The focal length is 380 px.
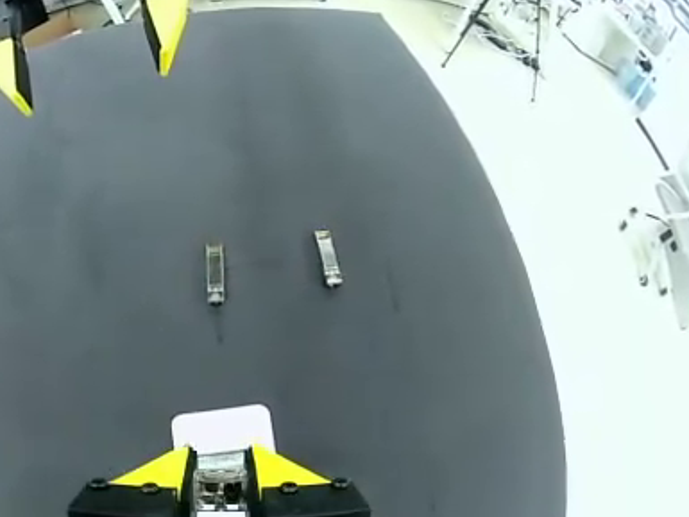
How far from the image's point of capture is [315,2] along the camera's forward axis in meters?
2.056

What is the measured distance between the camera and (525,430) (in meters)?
0.328

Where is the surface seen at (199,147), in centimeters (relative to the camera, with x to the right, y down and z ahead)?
(-15.1, -12.6, 38.2)

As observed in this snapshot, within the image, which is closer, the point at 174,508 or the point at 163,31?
the point at 174,508

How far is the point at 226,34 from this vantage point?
495 millimetres

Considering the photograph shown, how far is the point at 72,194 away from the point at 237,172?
181 millimetres

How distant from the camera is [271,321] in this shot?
0.315 meters

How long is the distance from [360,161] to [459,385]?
0.831 ft

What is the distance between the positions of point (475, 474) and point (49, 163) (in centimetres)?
56.4

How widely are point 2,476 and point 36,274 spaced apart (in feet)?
0.669

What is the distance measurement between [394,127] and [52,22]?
2101mm

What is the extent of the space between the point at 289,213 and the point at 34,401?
299 millimetres

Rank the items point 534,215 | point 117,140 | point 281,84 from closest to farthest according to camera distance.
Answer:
1. point 117,140
2. point 281,84
3. point 534,215

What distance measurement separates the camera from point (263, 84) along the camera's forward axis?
1.475 ft

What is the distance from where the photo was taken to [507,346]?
362 millimetres

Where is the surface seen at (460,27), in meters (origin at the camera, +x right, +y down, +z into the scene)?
(0.820, -1.409, 1.948)

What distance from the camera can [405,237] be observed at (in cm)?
38.6

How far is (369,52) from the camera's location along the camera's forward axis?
1.760 feet

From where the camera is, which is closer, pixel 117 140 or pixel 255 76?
pixel 117 140

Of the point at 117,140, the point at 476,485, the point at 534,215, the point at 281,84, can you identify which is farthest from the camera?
the point at 534,215

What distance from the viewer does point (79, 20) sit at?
1.655 metres

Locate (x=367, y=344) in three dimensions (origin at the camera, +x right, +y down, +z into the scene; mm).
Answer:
(22, 74, 326)

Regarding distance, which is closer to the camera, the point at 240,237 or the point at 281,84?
the point at 240,237
